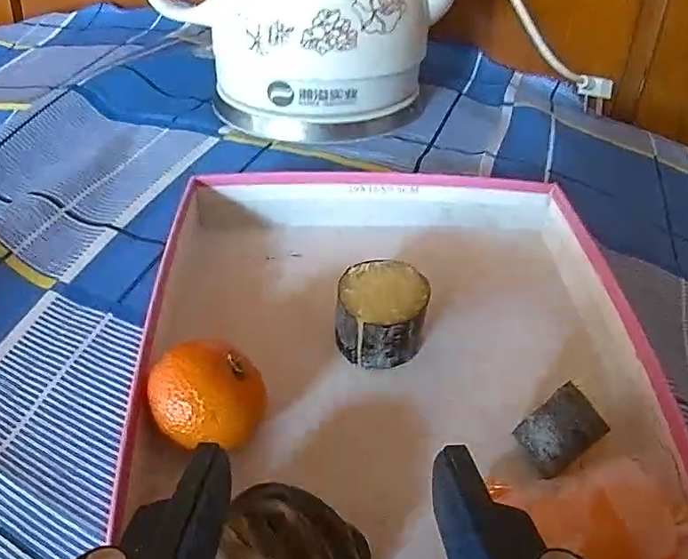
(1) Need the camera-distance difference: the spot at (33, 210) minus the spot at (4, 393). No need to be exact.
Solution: The spot at (33, 210) is 8 centimeters farther back.
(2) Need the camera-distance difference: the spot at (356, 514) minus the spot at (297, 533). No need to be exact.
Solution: The spot at (356, 514) is 3 centimeters farther back.
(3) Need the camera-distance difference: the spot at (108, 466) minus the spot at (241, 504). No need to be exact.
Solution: The spot at (108, 466) is 3 centimeters farther back.
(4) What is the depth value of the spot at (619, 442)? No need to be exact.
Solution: Around 19 centimeters.
